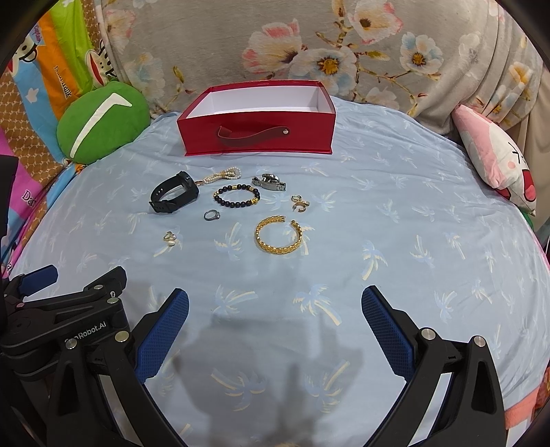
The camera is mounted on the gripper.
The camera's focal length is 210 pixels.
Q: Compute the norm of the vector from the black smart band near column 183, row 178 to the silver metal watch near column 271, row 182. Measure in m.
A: About 0.141 m.
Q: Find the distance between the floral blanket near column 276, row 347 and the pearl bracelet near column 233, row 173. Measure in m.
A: About 0.284 m.
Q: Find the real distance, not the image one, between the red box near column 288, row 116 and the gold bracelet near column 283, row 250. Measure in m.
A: About 0.260 m.
